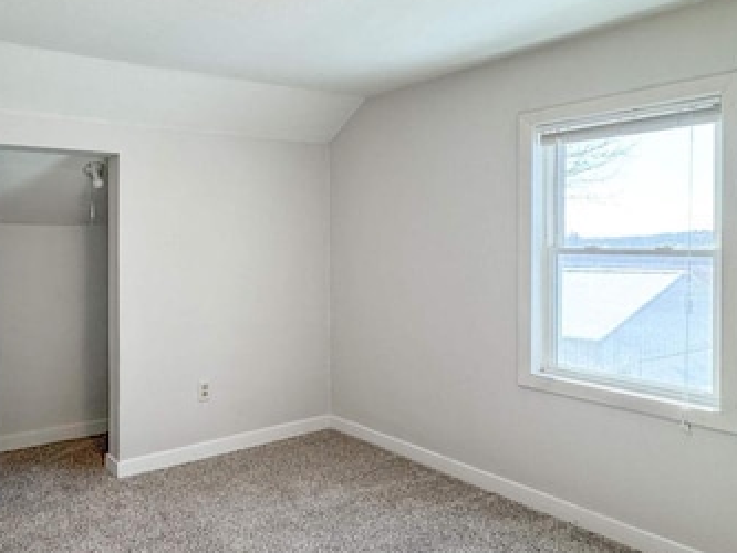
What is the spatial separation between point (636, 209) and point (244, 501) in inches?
90.4

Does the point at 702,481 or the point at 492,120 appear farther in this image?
the point at 492,120

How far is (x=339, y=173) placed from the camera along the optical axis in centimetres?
419

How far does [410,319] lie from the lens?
3785 millimetres

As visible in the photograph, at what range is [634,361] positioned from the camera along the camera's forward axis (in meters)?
3.01

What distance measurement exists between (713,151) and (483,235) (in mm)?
1039

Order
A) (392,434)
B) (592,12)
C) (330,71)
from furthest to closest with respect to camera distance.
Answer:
(392,434)
(330,71)
(592,12)

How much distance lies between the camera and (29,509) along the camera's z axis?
107 inches

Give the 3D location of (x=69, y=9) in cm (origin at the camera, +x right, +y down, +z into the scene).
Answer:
(-116, -104, 213)

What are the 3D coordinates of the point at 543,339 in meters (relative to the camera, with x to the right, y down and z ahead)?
(0.82, 0.31, 3.26)

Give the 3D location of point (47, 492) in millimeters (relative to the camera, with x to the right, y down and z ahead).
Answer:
(-1710, 1158, 2938)

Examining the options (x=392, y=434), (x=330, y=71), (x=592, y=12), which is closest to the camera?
(x=592, y=12)

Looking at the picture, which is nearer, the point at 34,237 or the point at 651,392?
the point at 651,392

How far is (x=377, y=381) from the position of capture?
402 centimetres

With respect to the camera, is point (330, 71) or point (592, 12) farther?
point (330, 71)

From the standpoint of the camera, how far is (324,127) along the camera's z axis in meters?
4.06

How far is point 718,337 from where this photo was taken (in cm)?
273

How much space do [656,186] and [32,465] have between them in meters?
3.54

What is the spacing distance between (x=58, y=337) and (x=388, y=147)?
250 centimetres

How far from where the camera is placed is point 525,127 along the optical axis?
3.19 metres

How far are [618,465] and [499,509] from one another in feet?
1.97

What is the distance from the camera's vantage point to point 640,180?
2.95 m

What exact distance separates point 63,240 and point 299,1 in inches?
96.1
